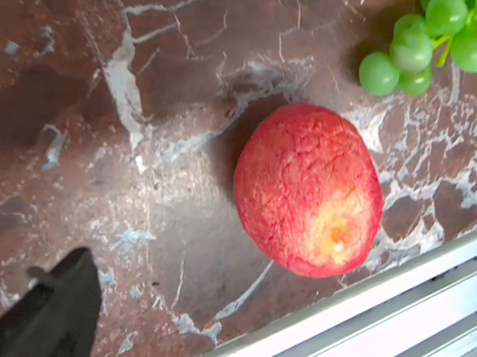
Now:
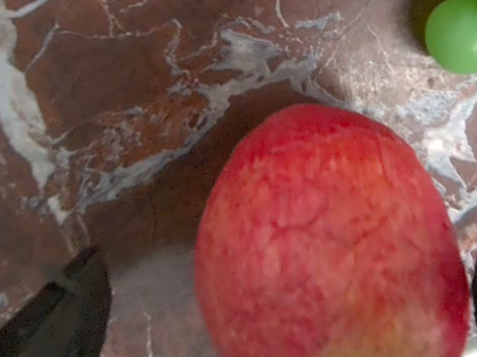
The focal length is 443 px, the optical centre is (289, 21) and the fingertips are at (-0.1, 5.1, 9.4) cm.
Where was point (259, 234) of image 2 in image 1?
[286, 155]
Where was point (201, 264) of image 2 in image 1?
[245, 178]
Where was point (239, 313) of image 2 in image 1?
[276, 192]
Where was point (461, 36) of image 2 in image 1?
[378, 73]
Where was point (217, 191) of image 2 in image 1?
[251, 145]
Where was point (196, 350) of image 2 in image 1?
[212, 269]
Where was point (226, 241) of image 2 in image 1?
[267, 161]
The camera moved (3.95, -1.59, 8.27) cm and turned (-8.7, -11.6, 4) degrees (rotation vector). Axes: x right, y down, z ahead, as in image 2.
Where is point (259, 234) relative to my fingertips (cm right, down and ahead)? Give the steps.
Match in image 1: (286, 155)
Lens distortion: small
Corrected for the turn = (286, 155) rotated by (8.7, 11.6, -4) degrees = (382, 83)
Shift in y = 83 - 234 = -151 px
Pixels from centre = 83 - 21 = 62 px
Depth = (focal length * move down - pixels from centre * move ahead) / shift = (443 * (-1.59) - 62 * 8.27) / (-151) = (-704.37 - 512.74) / (-151) = -1217.11 / (-151) = 8.1 cm
Right of the camera ~ -0.5 cm
Down from the camera ~ 3.6 cm
Offset = (right, down, depth) - fingertips = (-0.5, 3.6, 8.1) - (-0.1, 5.1, 9.4) = (-0.4, -1.5, -1.3) cm
Between the fingers? no
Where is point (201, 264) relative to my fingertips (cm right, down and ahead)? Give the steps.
Match in image 1: (245, 178)
Lens distortion: small
Corrected for the turn = (245, 178) rotated by (8.7, 11.6, -4) degrees = (343, 105)
Shift in y = 105 - 264 = -159 px
Pixels from centre = 105 - 21 = 84 px
Depth = (focal length * move down - pixels from centre * move ahead) / shift = (443 * (-1.59) - 84 * 8.27) / (-159) = (-704.37 - 694.68) / (-159) = -1399.05 / (-159) = 8.8 cm
Right of the camera ~ -1.8 cm
Down from the camera ~ 4.5 cm
Offset = (right, down, depth) - fingertips = (-1.8, 4.5, 8.8) - (-0.1, 5.1, 9.4) = (-1.7, -0.6, -0.6) cm
Between the fingers? yes
